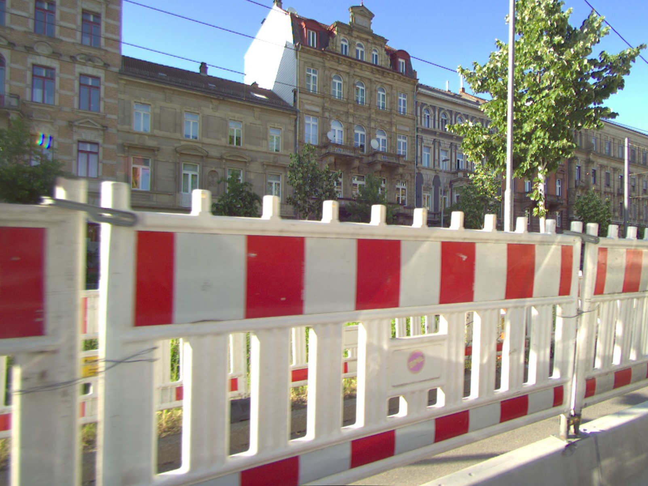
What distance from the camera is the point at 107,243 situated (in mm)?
1174

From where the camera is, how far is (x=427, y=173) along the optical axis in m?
37.3

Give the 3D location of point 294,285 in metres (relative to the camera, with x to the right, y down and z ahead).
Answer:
(-0.95, 1.35, 13.28)

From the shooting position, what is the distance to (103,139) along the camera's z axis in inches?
1002

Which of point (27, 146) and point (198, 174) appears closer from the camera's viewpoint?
point (27, 146)

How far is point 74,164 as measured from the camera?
24.8 m

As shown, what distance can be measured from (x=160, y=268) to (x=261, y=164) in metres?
12.9

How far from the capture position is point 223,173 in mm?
28668

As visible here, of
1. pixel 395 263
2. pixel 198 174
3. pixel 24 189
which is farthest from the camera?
pixel 198 174

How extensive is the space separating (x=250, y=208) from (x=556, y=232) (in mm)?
39837

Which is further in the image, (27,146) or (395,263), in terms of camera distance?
(27,146)

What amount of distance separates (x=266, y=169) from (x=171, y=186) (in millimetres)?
6782

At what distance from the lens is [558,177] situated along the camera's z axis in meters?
47.4

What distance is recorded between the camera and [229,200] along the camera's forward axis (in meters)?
23.5

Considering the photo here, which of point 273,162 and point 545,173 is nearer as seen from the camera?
point 545,173

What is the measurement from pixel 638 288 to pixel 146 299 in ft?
11.3

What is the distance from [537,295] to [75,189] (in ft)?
73.9

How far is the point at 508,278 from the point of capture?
6.19 feet

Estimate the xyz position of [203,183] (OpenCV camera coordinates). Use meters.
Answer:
(-8.27, -3.95, 28.05)

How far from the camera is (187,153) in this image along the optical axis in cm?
2759

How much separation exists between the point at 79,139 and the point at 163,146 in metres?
4.67

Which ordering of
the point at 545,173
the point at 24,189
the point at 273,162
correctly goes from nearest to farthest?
the point at 545,173, the point at 24,189, the point at 273,162

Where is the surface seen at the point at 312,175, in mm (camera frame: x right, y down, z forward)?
(-441, -2584, 16072)
